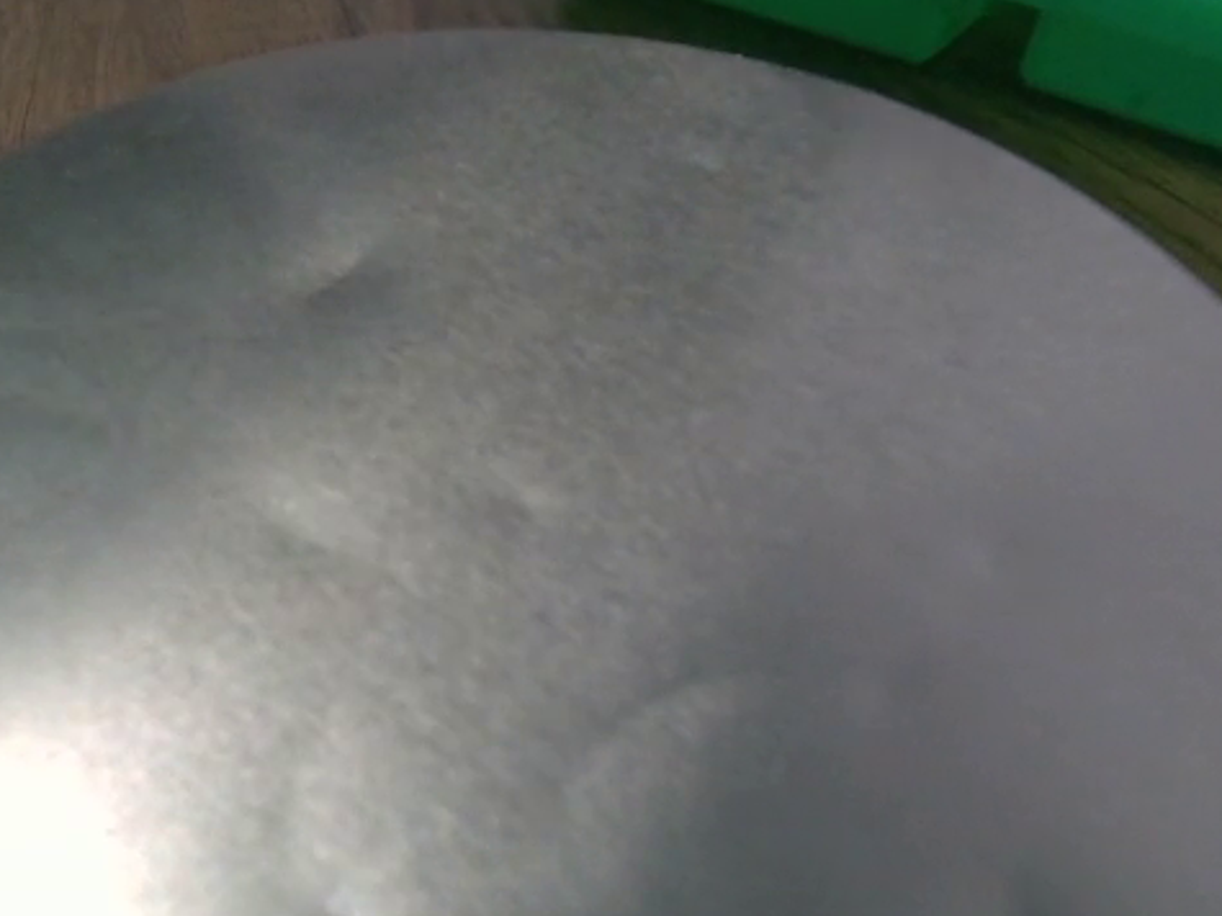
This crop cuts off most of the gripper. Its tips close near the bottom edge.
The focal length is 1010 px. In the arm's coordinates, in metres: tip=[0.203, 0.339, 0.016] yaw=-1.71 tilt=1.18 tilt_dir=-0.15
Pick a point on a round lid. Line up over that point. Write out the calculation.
Round lid: at (459, 593)
Going straight down, the gripper lands at: (490, 902)
Offset right in the picture ≈ -0.003 m
Offset up in the picture ≈ -0.013 m (measured in the arm's xy plane; from this camera angle, the point appears above the landing spot)
Picture right, in the arm's axes = (cos(yaw), sin(yaw)) = (cos(-1.71), sin(-1.71)) = (-0.139, -0.990)
Picture up, in the arm's axes = (-sin(yaw), cos(yaw)) = (0.990, -0.139)
Move = offset right × picture right + offset up × picture up = -0.003 × (-0.139, -0.990) + (-0.013) × (0.990, -0.139) = (-0.012, 0.005) m
New position = tip + move = (0.203, 0.339) + (-0.012, 0.005) = (0.191, 0.344) m
Distance to move = √((-0.012)² + 0.005²) = 0.013 m
Lined up to begin with (within 0.02 m)? 0.013 < 0.02, so yes
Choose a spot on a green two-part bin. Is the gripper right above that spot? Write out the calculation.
Green two-part bin: at (1166, 27)
Going straight down, the gripper lands at: (490, 902)
Offset right in the picture ≈ 0.118 m
Offset up in the picture ≈ 0.147 m
Picture right, in the arm's axes = (cos(yaw), sin(yaw)) = (cos(-1.71), sin(-1.71)) = (-0.139, -0.990)
Picture up, in the arm's axes = (-sin(yaw), cos(yaw)) = (0.990, -0.139)
Move = offset right × picture right + offset up × picture up = 0.118 × (-0.139, -0.990) + 0.147 × (0.990, -0.139) = (0.129, -0.137) m
New position = tip + move = (0.203, 0.339) + (0.129, -0.137) = (0.332, 0.202) m
Distance to move = √(0.129² + (-0.137)²) = 0.188 m
Lined up (within 0.02 m)? 0.188 ≥ 0.02, so no
